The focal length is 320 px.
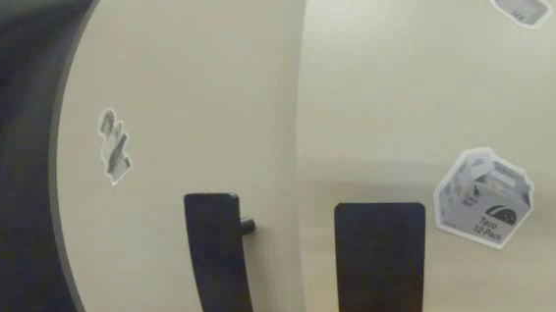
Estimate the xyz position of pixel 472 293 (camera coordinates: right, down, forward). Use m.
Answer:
(0.089, 0.073, 0.113)

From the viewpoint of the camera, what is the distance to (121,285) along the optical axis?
0.218m

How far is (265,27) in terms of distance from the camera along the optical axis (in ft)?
0.600

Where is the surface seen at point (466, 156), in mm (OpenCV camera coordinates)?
(82, -2, 121)

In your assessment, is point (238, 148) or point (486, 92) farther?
point (238, 148)

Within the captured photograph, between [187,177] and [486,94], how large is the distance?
172 mm

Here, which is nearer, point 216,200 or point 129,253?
point 216,200

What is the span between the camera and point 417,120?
13.0cm

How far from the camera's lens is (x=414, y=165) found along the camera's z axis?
5.11 inches

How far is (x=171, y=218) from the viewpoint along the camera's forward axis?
195mm

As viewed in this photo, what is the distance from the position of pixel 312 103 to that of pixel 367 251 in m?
0.086

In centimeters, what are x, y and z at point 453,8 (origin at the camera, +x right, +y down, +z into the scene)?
(7.8, -9.1, 12.7)

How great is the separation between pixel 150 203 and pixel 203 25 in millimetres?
138

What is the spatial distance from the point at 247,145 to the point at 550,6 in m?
0.194

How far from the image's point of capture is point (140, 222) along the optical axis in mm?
205

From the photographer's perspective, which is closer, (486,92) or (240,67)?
(486,92)

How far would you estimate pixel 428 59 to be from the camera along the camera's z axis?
13.0 centimetres

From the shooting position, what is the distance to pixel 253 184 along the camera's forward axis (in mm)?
177

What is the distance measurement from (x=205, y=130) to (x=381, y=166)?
0.108m

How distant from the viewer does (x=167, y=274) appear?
19.8 cm
